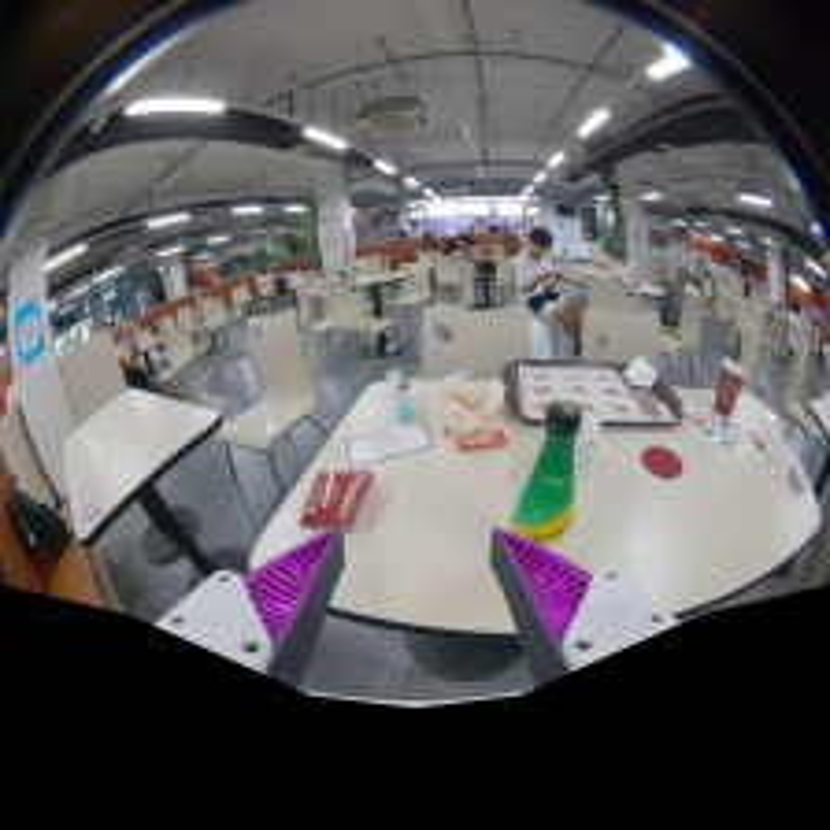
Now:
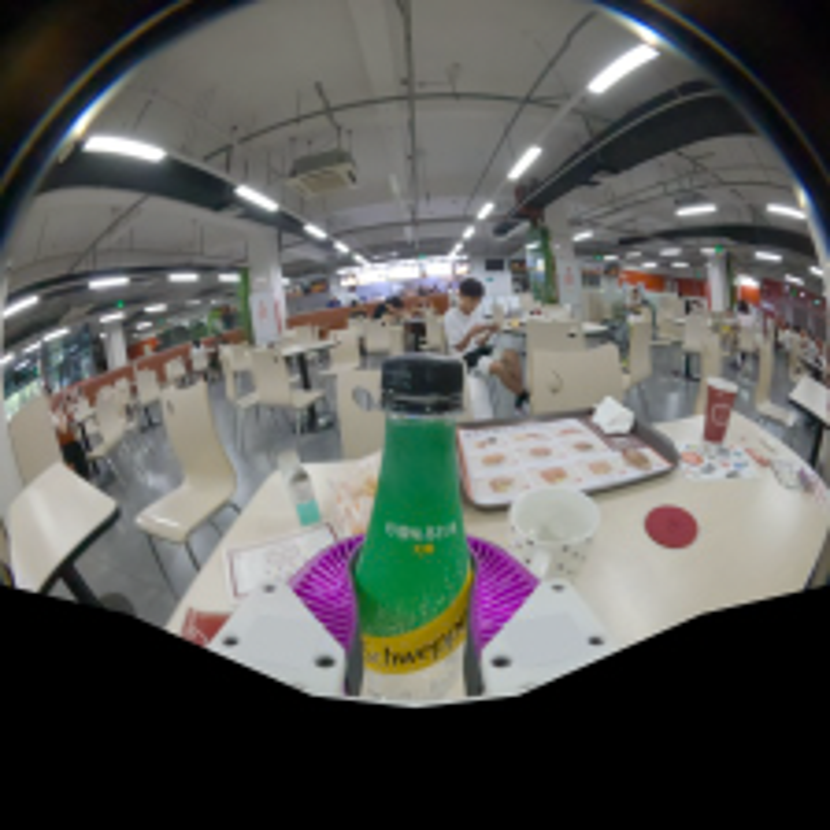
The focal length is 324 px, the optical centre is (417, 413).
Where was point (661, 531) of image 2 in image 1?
[652, 463]
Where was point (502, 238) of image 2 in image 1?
[573, 186]
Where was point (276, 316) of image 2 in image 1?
[344, 246]
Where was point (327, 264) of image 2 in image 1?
[397, 197]
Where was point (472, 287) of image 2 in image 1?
[541, 235]
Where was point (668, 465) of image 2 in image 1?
[674, 419]
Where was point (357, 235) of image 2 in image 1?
[427, 171]
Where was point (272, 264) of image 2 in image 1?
[340, 197]
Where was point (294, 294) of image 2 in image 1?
[362, 224]
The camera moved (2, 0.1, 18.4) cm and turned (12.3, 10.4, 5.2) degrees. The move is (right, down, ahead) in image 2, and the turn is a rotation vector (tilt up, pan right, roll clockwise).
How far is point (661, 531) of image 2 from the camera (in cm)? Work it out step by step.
In image 1: (652, 463)
Lens distortion: too large to triangulate
Depth by eye ≈ 29.9 cm
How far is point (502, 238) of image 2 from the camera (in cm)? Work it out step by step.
In image 1: (573, 186)
Lens distortion: too large to triangulate
Depth by eye ≈ 654.7 cm
